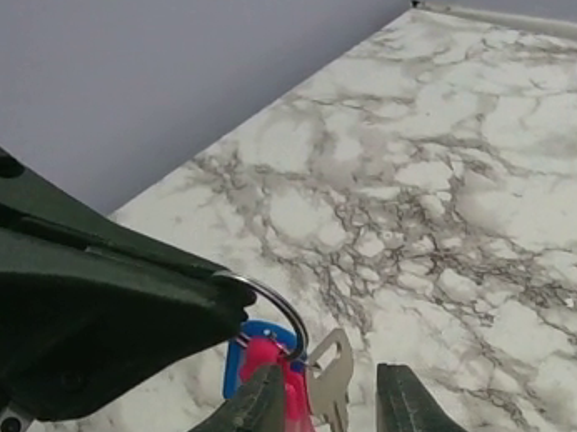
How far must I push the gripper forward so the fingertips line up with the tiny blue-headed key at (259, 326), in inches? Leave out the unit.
1
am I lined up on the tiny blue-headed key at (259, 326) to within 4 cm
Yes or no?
Yes
